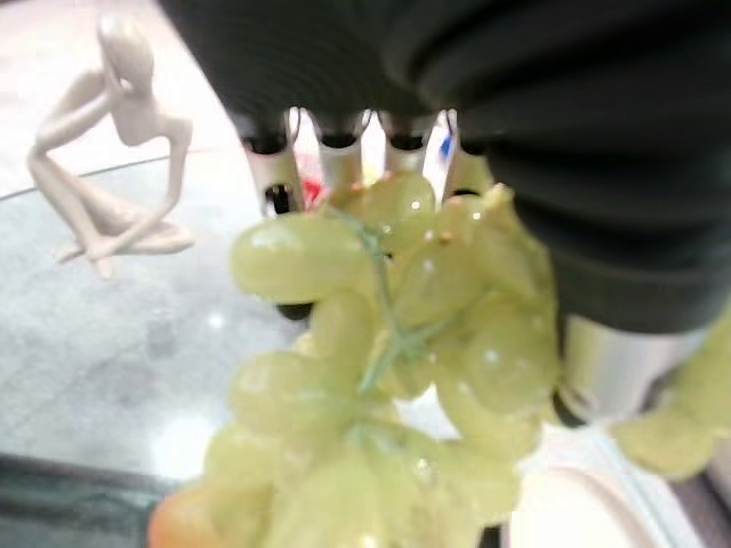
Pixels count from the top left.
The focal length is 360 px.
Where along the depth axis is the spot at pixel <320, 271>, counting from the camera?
The camera sees the spot at pixel <320, 271> at a depth of 9.3 centimeters.
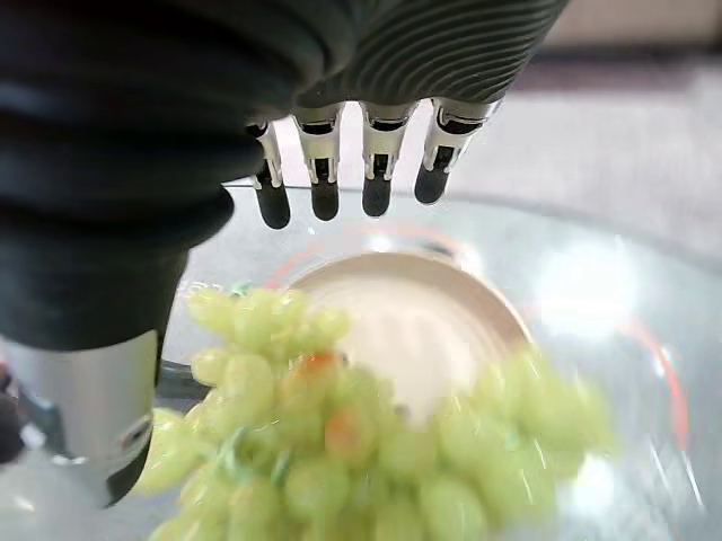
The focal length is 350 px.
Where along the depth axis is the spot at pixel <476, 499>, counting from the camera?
The camera sees the spot at pixel <476, 499> at a depth of 8.0 centimeters.
